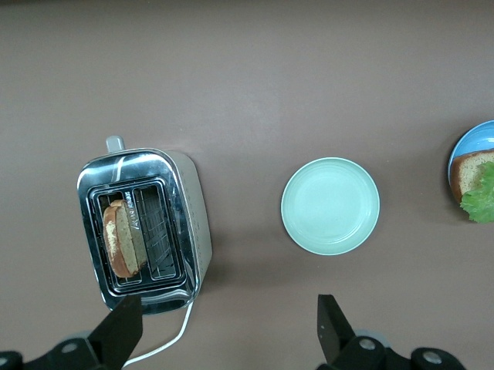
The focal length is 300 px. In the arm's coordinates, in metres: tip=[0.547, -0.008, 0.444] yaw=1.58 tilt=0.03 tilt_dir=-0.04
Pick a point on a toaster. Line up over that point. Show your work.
Toaster: pixel (181, 224)
Spot straight below the gripper: (245, 193)
Gap right in the image ≈ -0.089 m
Gap up in the image ≈ -0.020 m
Image right, in the arm's axes = (cos(yaw), sin(yaw)) = (cos(1.58), sin(1.58)) = (-0.009, 1.000)
Image up, in the arm's axes = (-sin(yaw), cos(yaw)) = (-1.000, -0.009)
Move = gap right × image right + gap up × image up = -0.089 × (-0.009, 1.000) + (-0.020) × (-1.000, -0.009) = (0.021, -0.089) m
Goal = tip + move = (0.547, -0.008) + (0.021, -0.089) = (0.568, -0.097) m
Distance to move = √(0.021² + (-0.089)²) = 0.091 m
Already lined up (within 0.02 m)? 0.091 ≥ 0.02, so no
